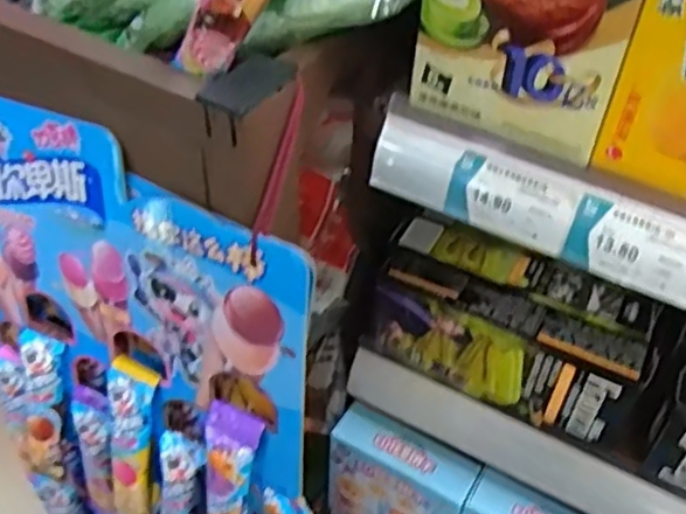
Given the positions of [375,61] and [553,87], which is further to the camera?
[375,61]

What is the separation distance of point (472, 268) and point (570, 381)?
10.7 cm

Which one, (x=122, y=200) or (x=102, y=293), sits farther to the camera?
(x=102, y=293)

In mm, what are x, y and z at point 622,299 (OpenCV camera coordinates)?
(202, 31, 527)

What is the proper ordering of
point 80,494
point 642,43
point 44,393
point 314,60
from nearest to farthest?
point 642,43 < point 314,60 < point 44,393 < point 80,494

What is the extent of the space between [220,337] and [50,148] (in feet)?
0.52

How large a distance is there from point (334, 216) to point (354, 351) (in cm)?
11.0

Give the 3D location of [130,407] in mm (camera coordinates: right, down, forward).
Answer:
(-150, 106, 521)

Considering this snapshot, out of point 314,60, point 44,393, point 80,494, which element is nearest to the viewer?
point 314,60

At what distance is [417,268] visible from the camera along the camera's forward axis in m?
0.54

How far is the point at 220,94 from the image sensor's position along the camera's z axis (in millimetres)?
378

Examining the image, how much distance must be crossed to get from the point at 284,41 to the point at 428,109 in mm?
93

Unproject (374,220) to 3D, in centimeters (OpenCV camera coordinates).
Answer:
(2.5, -2.9, 58.5)

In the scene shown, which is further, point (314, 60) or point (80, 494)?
point (80, 494)

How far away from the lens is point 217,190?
41.9 centimetres

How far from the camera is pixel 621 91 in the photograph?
374 millimetres

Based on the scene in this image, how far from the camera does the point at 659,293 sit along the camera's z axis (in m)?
0.39

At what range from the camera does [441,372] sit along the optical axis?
56.0 centimetres

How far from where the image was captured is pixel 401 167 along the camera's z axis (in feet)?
1.44

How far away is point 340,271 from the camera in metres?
0.57

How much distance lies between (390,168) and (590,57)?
0.13 m

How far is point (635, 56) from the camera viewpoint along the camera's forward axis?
360 millimetres

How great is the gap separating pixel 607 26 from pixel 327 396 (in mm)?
419
